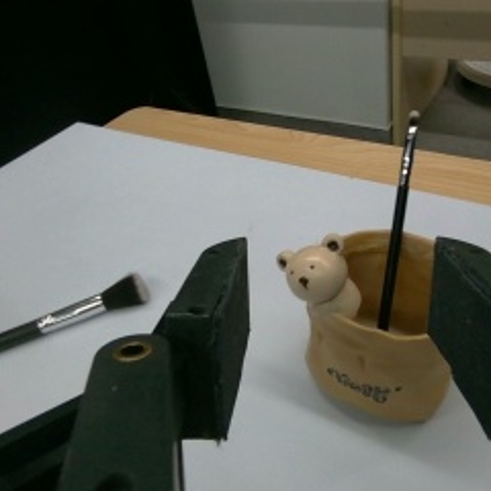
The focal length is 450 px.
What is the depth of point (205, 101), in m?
1.613
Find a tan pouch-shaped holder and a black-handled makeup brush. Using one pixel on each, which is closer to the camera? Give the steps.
Tan pouch-shaped holder: at (379, 369), depth ≈ 20.0 cm
Black-handled makeup brush: at (125, 293), depth ≈ 31.5 cm
Depths: 20.0 < 31.5
Answer: tan pouch-shaped holder
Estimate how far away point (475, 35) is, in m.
1.248
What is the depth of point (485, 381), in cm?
7.9
